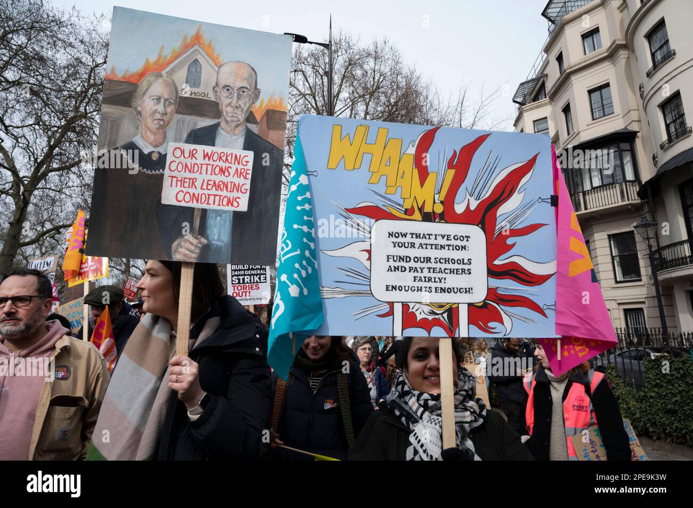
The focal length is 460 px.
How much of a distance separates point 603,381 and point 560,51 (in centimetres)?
2949

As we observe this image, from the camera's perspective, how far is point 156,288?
2.28 metres

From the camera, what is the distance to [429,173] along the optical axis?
2.41 m

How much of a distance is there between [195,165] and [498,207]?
1618mm

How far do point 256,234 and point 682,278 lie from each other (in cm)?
2255

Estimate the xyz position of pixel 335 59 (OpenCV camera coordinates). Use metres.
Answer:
(-0.46, -7.77, 18.20)

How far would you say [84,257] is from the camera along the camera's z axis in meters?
6.72

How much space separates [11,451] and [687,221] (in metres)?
24.4

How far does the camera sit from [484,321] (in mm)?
2316

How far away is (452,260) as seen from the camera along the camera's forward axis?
235cm

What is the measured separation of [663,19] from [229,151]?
24789 mm

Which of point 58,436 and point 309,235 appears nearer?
point 309,235

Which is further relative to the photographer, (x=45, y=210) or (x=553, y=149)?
(x=45, y=210)

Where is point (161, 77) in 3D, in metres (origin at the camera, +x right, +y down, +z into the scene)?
(-0.94, -0.90, 2.32)

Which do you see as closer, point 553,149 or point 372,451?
point 372,451

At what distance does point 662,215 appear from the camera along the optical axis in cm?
2173

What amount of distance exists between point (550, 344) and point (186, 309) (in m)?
2.01

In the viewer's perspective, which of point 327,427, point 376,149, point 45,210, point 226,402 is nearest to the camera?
point 226,402

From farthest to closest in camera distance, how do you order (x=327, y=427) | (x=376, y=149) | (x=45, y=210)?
(x=45, y=210) > (x=327, y=427) > (x=376, y=149)

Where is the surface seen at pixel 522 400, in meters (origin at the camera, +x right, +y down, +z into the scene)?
(2.11, 1.76, 5.47)

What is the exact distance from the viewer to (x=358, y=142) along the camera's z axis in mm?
2363

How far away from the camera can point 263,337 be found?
251 cm

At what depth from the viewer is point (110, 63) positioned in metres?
2.23
